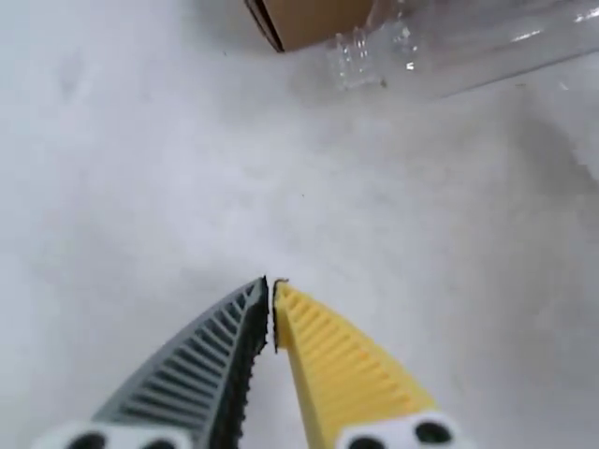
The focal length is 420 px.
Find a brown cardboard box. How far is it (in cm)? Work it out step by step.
Position in the image: (292, 23)
Edge pixels: (258, 25), (362, 25)
Size in the image = 362 - 258 = 104 px
Actual size ≈ 4.1 cm
Depth = focal length · actual size / size in the image = 420 · 4.1 / 104 = 16.6 cm
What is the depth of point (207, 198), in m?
0.175
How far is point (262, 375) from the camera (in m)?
0.155
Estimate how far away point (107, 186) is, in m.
0.187
